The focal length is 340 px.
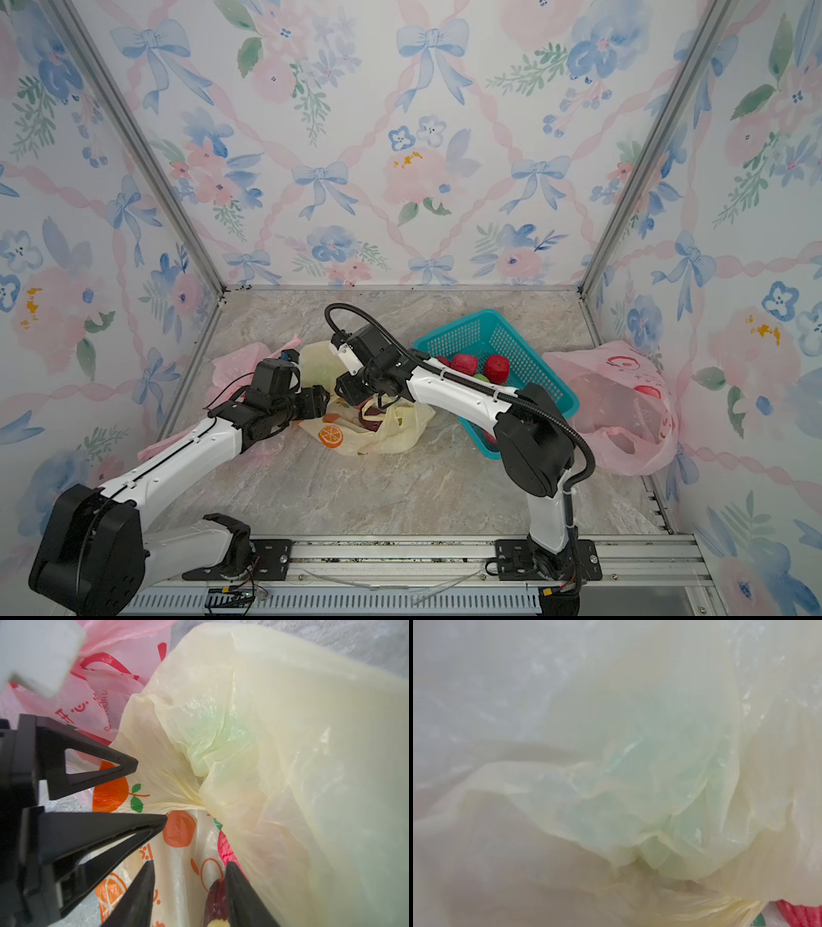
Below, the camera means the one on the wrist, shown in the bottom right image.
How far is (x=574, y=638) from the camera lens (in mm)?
85

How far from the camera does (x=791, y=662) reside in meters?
0.084

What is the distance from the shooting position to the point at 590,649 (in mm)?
86

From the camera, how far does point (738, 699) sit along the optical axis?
0.293ft

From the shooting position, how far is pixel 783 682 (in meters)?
0.087

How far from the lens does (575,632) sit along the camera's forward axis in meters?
0.085

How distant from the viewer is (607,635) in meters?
0.085

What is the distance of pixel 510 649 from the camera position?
86mm
